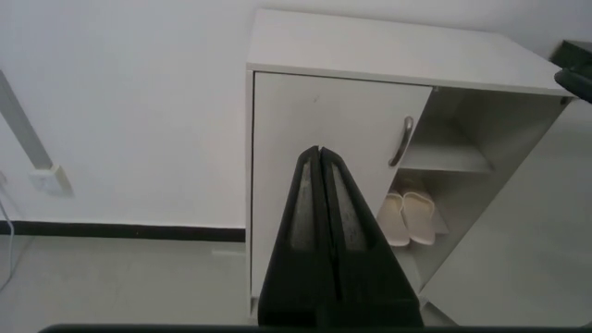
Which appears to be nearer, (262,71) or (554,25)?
(262,71)

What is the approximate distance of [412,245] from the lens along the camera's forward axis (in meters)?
0.807

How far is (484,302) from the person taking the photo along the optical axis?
0.622 meters

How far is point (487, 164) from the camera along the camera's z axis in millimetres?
547

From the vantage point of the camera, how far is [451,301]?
0.675 m

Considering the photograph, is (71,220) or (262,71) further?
(71,220)

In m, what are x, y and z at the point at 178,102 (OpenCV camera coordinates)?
(-0.232, -0.139, 0.619)

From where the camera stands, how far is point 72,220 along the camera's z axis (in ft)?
2.752

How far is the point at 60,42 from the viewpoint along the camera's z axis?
1.763ft

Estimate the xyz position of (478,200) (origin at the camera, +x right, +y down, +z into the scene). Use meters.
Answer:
(0.347, 0.056, 0.563)

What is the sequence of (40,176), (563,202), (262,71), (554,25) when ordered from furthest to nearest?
(40,176) > (554,25) > (563,202) > (262,71)

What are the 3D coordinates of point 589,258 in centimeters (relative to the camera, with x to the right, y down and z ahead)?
(45.5, 13.5, 46.2)

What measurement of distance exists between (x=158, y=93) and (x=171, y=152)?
145mm

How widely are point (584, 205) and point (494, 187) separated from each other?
116 mm

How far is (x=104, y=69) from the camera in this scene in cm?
57.1

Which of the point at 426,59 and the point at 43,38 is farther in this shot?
the point at 43,38

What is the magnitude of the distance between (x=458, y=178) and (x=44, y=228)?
1.070m

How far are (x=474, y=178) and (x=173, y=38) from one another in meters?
0.617

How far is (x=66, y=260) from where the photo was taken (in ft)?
2.718

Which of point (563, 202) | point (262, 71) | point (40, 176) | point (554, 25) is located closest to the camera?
point (262, 71)

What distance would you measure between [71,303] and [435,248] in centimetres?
89.6

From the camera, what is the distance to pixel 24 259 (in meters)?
0.823

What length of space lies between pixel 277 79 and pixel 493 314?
2.143 feet
